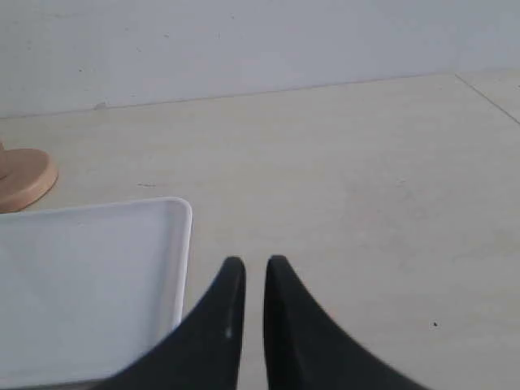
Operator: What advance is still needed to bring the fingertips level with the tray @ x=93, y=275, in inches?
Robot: Approx. 8.3 in.
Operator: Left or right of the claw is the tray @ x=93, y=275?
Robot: Left.
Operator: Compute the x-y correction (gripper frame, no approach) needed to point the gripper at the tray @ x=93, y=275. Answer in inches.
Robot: 5.8 in to the left, 5.4 in down.
